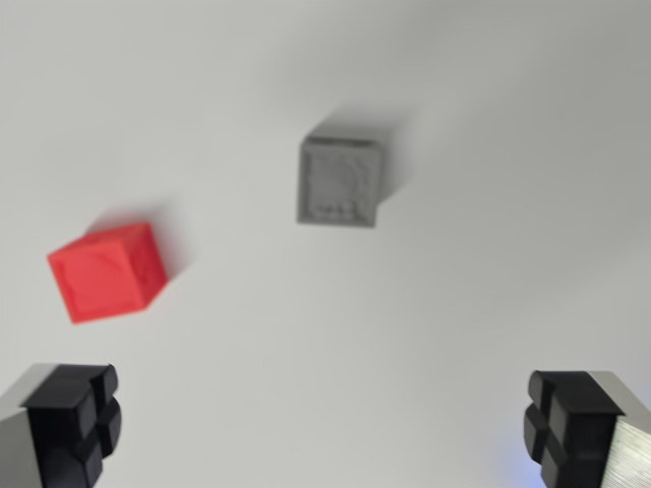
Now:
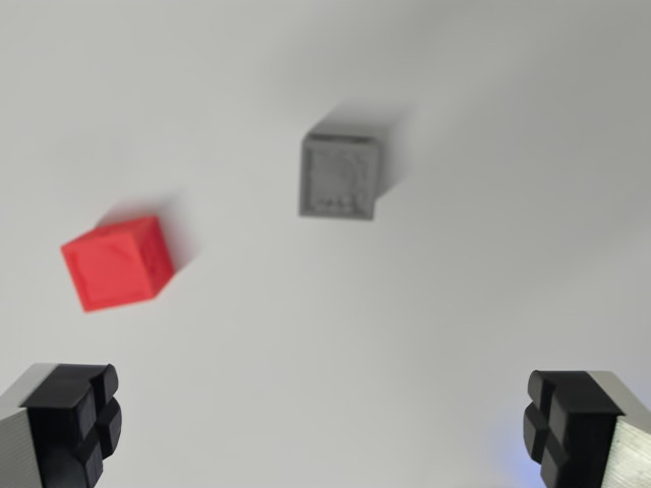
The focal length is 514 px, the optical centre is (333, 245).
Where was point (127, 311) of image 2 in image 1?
[118, 322]
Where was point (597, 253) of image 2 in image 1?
[606, 260]
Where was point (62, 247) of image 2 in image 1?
[49, 256]
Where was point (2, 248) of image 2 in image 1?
out of view
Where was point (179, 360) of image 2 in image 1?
[172, 372]
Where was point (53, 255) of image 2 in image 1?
[40, 264]
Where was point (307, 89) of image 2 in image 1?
[305, 91]
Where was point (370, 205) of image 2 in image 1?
[372, 212]
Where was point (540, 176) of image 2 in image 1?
[547, 181]
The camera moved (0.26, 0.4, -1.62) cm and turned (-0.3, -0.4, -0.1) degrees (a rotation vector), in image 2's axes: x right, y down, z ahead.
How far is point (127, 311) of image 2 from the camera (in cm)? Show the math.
Same point in image 1: (118, 322)
Lens distortion: small
With the camera's turn undone = (118, 322) rotated by (0.3, 0.4, 0.1) degrees = (122, 319)
Parallax in y = 319 - 311 = 8 px, too small to triangulate
Depth ~ 44.6 cm
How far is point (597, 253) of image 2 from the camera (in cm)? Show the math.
Same point in image 1: (606, 260)
Lens distortion: small
With the camera's turn undone = (606, 260) rotated by (0.3, 0.4, 0.1) degrees = (611, 258)
Parallax in x = 611 - 597 = 14 px
Pixels from centre = 611 - 333 = 278 px
Depth = (focal length * move right - pixels from centre * move ahead) / parallax = (514 * 0.26 - 278 * (-1.62)) / 14 = (133.64 - (-450.36)) / 14 = 584 / 14 = 41.7 cm
